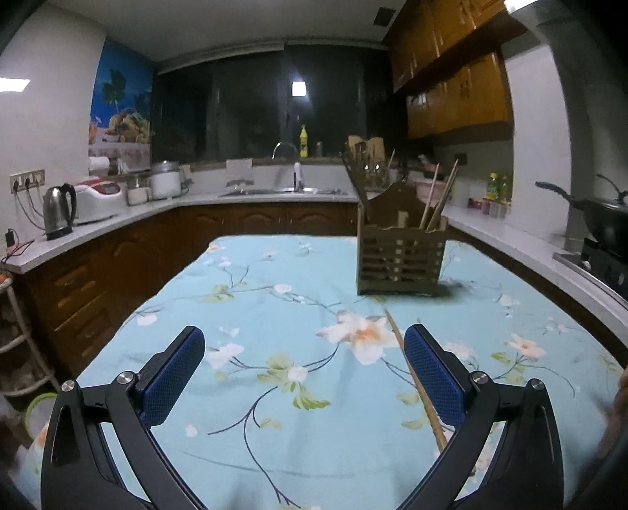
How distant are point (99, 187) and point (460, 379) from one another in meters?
1.350

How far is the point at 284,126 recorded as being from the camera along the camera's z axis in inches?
74.00

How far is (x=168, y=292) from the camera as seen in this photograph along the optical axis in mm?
385

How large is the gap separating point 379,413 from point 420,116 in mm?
1961

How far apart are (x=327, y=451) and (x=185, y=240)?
62.76 inches

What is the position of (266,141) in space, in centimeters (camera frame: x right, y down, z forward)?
(-31.0, -100.8, 192.1)

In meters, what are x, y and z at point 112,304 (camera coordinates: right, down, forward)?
(-0.864, 0.212, 0.839)

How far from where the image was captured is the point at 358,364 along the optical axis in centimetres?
24.2

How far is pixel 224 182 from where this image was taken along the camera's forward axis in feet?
6.262

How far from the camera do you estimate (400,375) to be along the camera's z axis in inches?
8.69

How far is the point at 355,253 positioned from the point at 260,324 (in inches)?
13.48

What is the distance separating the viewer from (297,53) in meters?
1.642

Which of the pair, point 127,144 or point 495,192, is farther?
point 127,144

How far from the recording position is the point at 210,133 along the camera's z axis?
6.292 ft

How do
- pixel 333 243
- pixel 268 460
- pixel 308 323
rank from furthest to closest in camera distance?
pixel 333 243, pixel 308 323, pixel 268 460

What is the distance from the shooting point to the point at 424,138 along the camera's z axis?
156.4cm

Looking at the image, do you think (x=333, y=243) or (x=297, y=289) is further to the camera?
(x=333, y=243)

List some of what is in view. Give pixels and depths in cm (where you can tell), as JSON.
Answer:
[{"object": "light-blue floral cloth", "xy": [274, 314], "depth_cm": 33.9}, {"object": "wok", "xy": [596, 215]}, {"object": "loose wooden chopstick", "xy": [416, 376]}, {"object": "kettle", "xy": [59, 210]}, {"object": "rice cooker", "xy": [98, 198], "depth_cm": 82.0}, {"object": "brown slatted utensil holder", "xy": [400, 255], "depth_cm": 36.5}]
